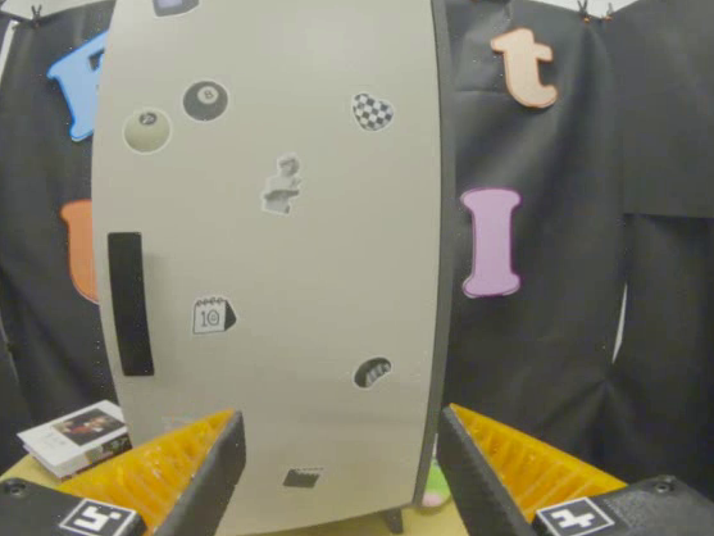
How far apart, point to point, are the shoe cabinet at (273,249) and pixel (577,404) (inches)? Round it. 44 inches.
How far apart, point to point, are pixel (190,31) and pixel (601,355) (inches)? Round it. 49 inches.
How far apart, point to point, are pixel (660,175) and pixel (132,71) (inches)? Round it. 44 inches.
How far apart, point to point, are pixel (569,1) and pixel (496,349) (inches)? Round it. 47 inches.
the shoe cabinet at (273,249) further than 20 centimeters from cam Yes.
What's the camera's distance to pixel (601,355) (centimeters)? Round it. 103 centimeters.
